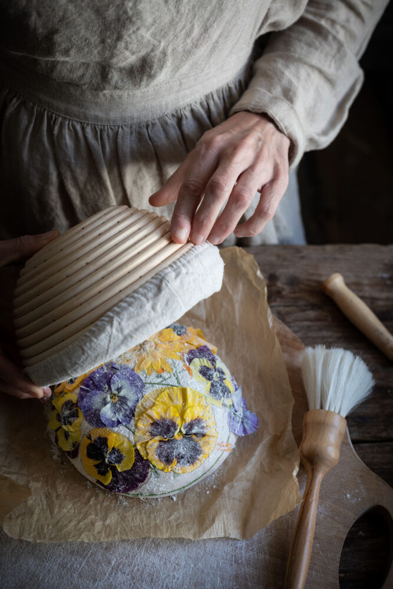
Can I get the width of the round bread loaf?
7.4 in

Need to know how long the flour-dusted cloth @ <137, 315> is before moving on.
7.2 in

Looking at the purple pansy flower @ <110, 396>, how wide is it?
2.7 in

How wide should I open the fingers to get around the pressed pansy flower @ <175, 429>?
3.2 in

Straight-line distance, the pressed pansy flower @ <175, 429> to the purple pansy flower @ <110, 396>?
2.9 in

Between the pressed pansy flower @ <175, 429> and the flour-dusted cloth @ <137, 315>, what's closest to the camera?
The flour-dusted cloth

